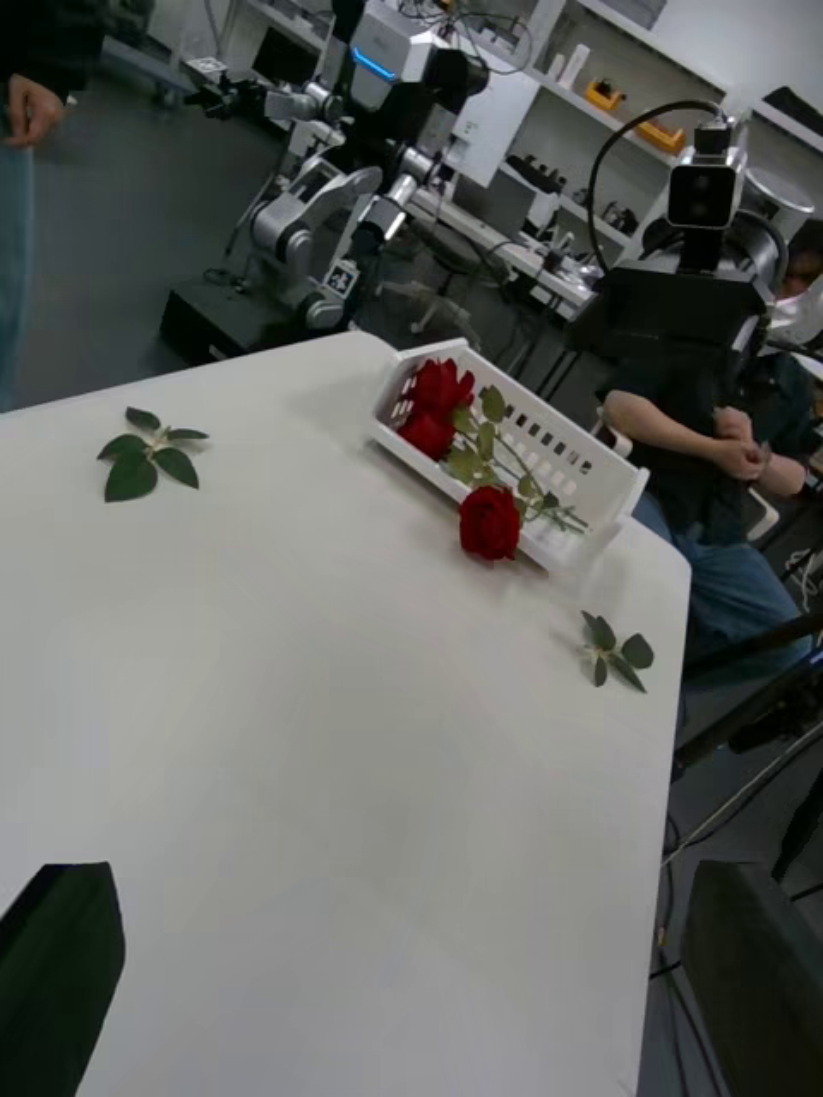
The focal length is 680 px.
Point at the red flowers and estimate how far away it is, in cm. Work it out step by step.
Location: (438, 391)
Endpoints: (415, 378), (471, 397)
Size in pixels = √((471 - 415)² + (397 - 378)²) = 59 px
True size ≈ 8.2 cm
Distance = focal length · true size / size in pixels = 680 · 8.2 / 59 = 94.5 cm
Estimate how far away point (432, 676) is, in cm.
63.8
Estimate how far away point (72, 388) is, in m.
2.019
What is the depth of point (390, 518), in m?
0.809
